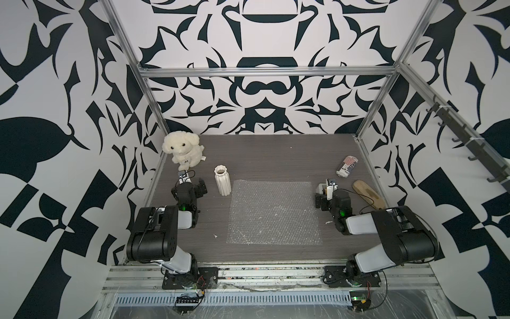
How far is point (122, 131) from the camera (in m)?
0.86
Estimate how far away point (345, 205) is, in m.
0.74
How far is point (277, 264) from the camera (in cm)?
80.3
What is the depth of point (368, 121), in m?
1.17
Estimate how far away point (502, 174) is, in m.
0.51
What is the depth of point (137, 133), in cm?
95.8
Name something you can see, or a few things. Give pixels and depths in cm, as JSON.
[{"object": "tan wooden vase", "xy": [367, 193], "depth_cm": 94.9}, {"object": "white plush dog toy", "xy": [185, 148], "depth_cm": 94.8}, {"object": "aluminium base rail", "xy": [232, 285], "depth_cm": 74.2}, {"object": "right green circuit board", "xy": [361, 299], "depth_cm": 71.3}]
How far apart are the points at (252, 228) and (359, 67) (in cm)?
90.1
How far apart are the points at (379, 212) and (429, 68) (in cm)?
64.7
